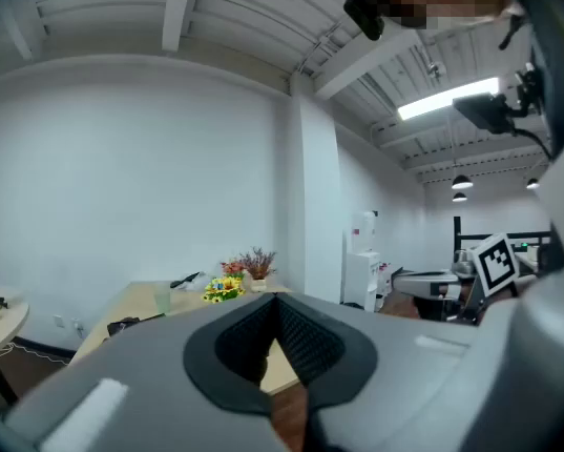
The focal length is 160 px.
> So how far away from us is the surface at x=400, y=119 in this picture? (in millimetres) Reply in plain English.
The camera sees the surface at x=400, y=119 at a depth of 2187 millimetres.
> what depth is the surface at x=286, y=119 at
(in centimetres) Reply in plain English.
From the lens, the surface at x=286, y=119 is about 155.8 centimetres away.
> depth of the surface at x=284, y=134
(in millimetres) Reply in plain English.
The camera is separated from the surface at x=284, y=134 by 1544 millimetres.
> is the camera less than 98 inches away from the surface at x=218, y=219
Yep
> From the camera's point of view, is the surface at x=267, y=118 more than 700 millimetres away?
Yep
